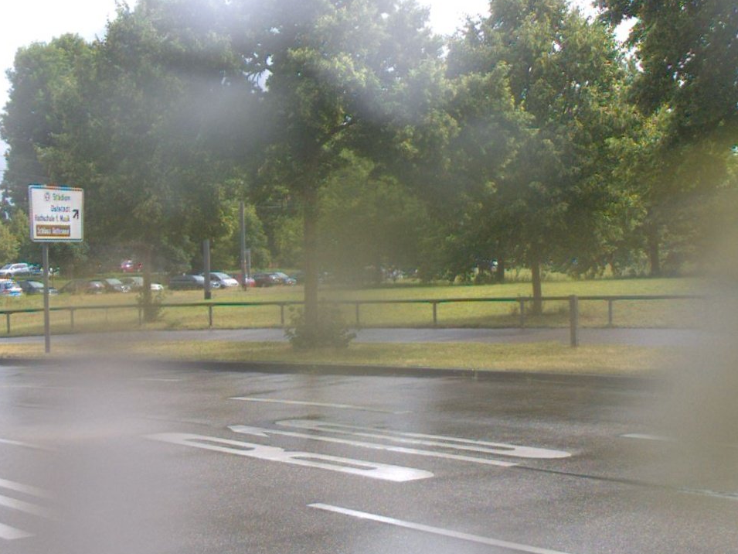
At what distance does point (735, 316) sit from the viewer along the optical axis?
92.2ft

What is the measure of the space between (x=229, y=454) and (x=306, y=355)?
482 inches

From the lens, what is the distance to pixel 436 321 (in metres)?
30.5

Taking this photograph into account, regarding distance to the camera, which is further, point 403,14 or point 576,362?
point 403,14

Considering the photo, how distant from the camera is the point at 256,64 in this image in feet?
80.1

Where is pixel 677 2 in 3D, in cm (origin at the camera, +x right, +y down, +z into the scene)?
(487, -413, 1987)

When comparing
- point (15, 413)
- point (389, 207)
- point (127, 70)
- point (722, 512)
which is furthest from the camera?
point (389, 207)

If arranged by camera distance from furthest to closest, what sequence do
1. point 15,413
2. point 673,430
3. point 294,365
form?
point 294,365, point 673,430, point 15,413

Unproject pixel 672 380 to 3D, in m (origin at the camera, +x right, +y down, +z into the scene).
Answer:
(4.06, 1.31, 16.81)

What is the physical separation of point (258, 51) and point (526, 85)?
8722 mm

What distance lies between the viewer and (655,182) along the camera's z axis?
63.5 ft

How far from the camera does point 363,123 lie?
78.6 ft

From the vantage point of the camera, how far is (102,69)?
117ft

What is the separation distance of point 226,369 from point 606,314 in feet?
38.5

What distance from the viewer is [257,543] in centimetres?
728

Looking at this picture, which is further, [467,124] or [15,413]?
[467,124]

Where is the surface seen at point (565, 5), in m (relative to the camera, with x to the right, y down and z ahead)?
(4.84, -6.40, 31.00)

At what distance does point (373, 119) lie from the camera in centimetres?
2392

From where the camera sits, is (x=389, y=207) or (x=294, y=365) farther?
(x=389, y=207)

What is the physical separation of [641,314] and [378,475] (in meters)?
21.2

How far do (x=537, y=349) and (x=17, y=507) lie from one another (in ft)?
50.1

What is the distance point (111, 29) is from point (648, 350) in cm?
2064

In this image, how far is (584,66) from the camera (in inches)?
1142
